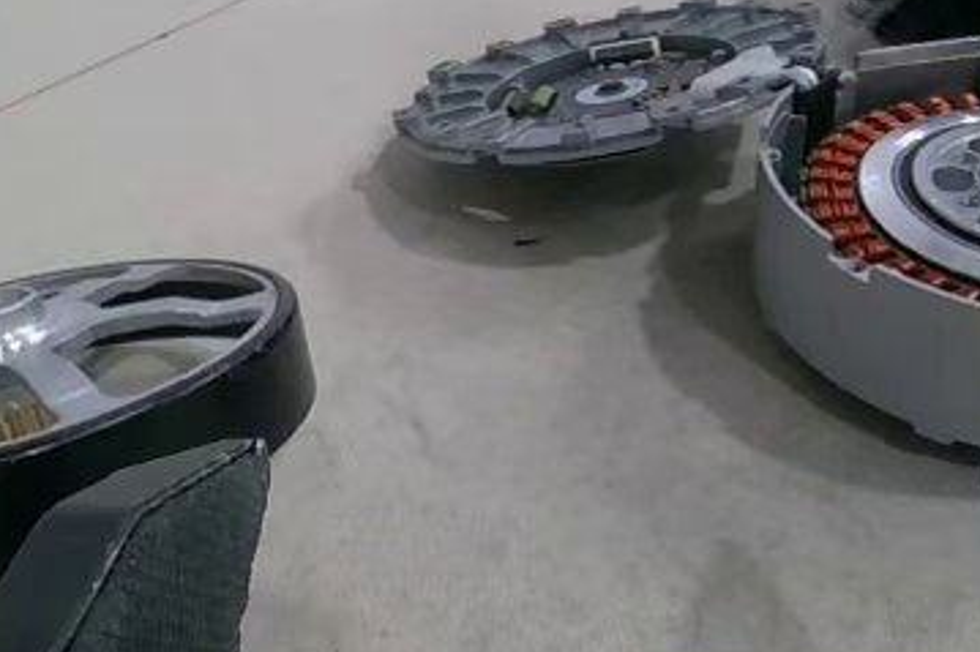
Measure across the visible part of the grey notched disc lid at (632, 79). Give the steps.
Actual size ≈ 8.6 cm
Edges: (397, 119), (820, 49)
Size in pixels = sqrt((820 - 397)^2 + (119 - 49)^2) = 429 px
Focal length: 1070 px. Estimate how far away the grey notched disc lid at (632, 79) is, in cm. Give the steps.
Distance from the camera = focal length * actual size / size in pixels = 1070 * 8.6 / 429 = 21.4 cm
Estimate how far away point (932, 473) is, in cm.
15.3
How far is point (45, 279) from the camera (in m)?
0.170
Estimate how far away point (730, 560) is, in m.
0.143
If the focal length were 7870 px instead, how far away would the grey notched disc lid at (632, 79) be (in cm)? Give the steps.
Distance from the camera = focal length * actual size / size in pixels = 7870 * 8.6 / 429 = 157.8 cm
